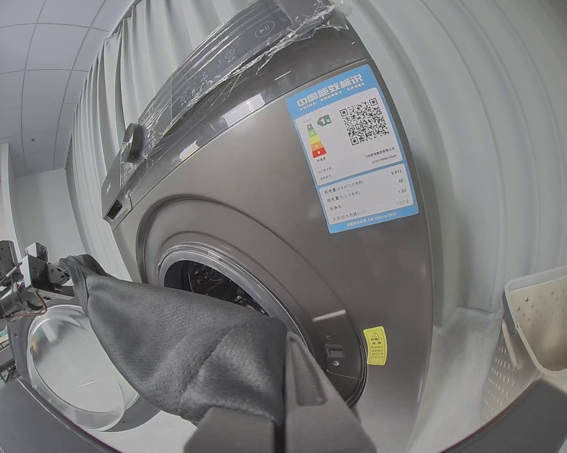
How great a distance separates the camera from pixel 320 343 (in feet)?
0.63

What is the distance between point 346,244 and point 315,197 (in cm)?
4.4

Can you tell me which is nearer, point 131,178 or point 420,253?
point 420,253

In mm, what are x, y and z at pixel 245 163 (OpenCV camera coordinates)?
(-33, -56, 161)

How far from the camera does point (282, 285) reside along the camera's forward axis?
0.639 ft

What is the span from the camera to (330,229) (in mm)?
147

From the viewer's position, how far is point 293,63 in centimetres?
11.8

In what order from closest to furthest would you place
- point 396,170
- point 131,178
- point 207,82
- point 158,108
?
1. point 396,170
2. point 207,82
3. point 158,108
4. point 131,178

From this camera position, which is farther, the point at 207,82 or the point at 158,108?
the point at 158,108

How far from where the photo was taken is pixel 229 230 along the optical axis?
0.20 meters

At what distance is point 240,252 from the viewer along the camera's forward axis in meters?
0.21

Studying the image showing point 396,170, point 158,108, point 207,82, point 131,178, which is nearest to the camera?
point 396,170

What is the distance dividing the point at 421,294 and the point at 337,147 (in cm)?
13.2

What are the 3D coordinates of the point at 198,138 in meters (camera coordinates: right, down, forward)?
(-0.086, -0.091, 0.173)

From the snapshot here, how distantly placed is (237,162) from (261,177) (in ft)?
0.09

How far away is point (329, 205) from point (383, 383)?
21.2 centimetres

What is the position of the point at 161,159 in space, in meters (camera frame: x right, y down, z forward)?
(-0.154, -0.086, 0.207)

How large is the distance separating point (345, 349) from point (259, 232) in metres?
0.16

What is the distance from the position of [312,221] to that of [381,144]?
76 millimetres

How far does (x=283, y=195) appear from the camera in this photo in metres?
0.15

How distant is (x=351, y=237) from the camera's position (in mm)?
141

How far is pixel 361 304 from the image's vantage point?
15.2cm
